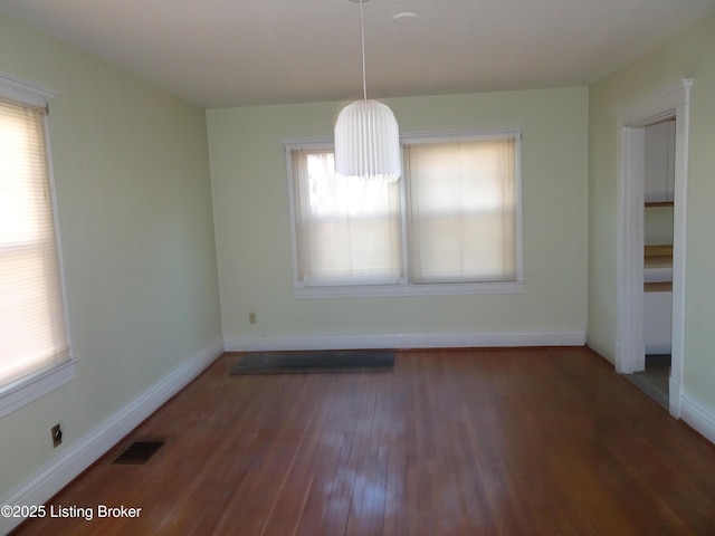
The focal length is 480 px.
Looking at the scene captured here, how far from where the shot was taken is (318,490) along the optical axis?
257cm

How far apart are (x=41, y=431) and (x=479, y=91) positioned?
4275 mm

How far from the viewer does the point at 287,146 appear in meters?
4.84

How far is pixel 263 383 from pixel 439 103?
309cm

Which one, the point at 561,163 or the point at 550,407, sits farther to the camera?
the point at 561,163

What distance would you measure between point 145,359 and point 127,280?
0.63 meters

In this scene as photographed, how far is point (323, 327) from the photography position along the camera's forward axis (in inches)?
199

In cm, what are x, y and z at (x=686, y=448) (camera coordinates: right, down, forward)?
(193, 106, 285)

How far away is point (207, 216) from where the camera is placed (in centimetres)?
484

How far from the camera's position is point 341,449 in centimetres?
301

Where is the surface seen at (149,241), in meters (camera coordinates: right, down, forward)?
(-1.61, -0.20, 3.74)

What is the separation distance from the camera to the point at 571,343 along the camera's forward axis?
15.9 feet

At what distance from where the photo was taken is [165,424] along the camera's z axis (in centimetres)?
347

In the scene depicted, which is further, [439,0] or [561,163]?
[561,163]

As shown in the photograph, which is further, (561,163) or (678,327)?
(561,163)

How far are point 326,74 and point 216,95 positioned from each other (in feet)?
3.77

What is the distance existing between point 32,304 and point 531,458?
9.46 ft

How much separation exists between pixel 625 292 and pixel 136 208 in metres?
3.90

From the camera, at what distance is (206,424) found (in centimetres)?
344

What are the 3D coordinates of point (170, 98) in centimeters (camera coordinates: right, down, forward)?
(-160, -145, 414)

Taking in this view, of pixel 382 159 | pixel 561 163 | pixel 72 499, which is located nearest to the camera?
pixel 382 159

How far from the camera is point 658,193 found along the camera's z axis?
14.4 ft

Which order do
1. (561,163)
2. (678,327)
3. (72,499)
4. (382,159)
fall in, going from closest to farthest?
(382,159) < (72,499) < (678,327) < (561,163)
